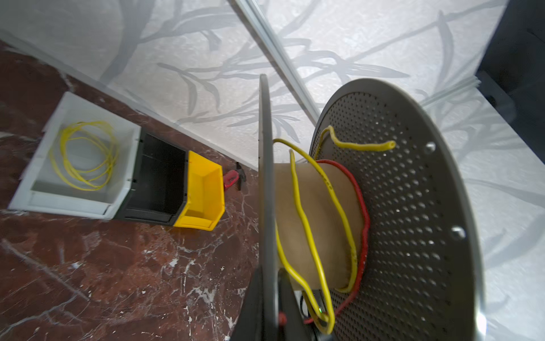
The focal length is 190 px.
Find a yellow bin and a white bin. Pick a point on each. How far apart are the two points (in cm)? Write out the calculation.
Yellow bin: at (203, 211), depth ≈ 57.9 cm
White bin: at (55, 199), depth ≈ 29.5 cm
Gap in the image plane ≈ 14.8 cm
Depth gap = 57.9 - 29.5 = 28.4 cm
Distance = sqrt(gap in the image plane^2 + depth gap^2) = sqrt(14.8^2 + 28.4^2) = 32.0 cm
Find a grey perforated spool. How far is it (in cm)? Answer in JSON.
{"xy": [419, 180], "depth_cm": 8.3}
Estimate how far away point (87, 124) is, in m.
0.34
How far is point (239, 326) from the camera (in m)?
0.06
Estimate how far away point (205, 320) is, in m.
0.47
